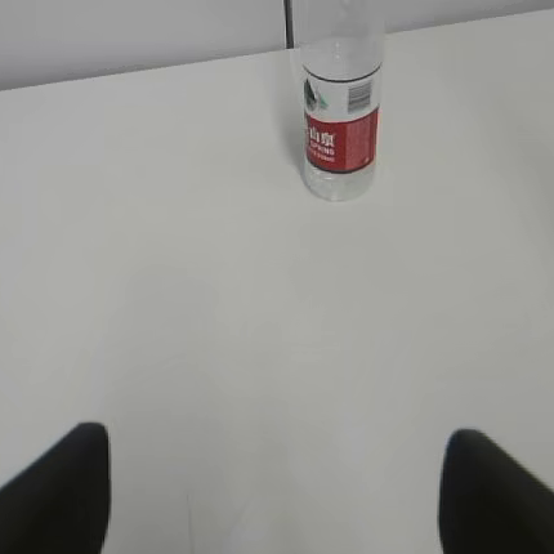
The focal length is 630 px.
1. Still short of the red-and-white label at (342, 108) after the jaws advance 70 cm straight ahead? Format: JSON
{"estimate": false}
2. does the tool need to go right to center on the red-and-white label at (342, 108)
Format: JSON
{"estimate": true}
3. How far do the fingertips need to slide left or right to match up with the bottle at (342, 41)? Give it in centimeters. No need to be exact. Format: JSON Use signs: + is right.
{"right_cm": 5}
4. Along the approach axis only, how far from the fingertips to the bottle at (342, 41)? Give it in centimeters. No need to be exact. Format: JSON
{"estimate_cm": 38}
